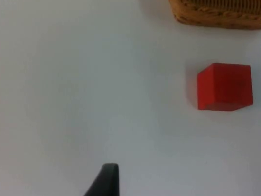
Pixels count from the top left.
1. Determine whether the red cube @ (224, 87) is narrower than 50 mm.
no
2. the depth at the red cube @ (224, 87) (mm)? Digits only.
348
